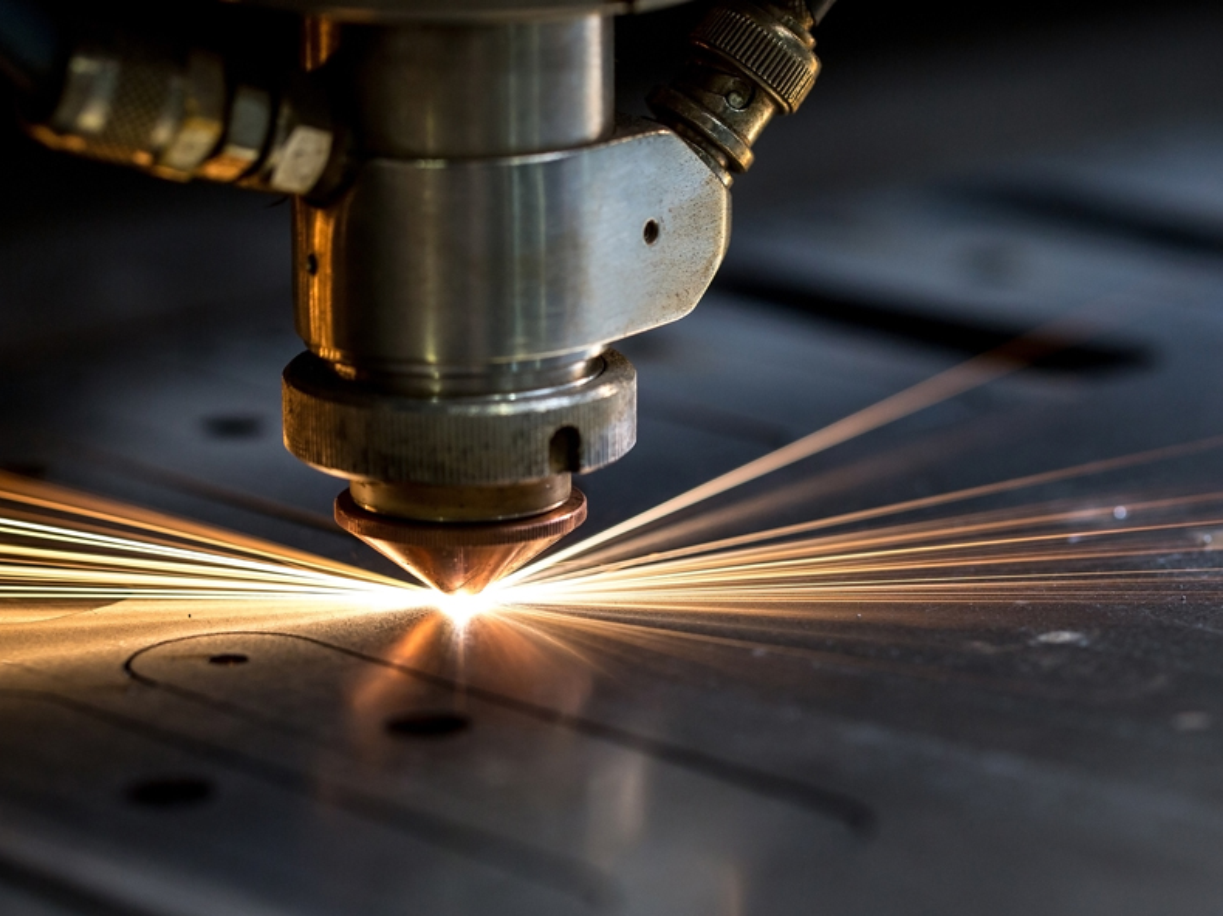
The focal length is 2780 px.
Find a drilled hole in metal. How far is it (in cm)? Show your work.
Location: (428, 724)
Edges: (386, 726), (471, 723)
Apparent span = √((471 − 386)² + (726 − 723)²) = 85 px
Real span ≈ 1.0 cm
Depth = focal length × real span ÷ apparent span = 2780 × 1.0 ÷ 85 = 32.7 cm
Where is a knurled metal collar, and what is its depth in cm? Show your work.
Location: (460, 427)
Edges: (287, 427), (637, 427)
Apparent span = 637 − 287 = 350 px
Real span ≈ 4.2 cm
Depth = focal length × real span ÷ apparent span = 2780 × 4.2 ÷ 350 = 33.4 cm
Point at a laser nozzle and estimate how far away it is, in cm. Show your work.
Location: (460, 542)
Edges: (342, 526), (581, 523)
Apparent span = √((581 − 342)² + (526 − 523)²) = 239 px
Real span ≈ 3.0 cm
Depth = focal length × real span ÷ apparent span = 2780 × 3.0 ÷ 239 = 34.9 cm
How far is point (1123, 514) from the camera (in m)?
0.409
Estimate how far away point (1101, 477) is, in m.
0.428
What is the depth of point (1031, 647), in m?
0.352
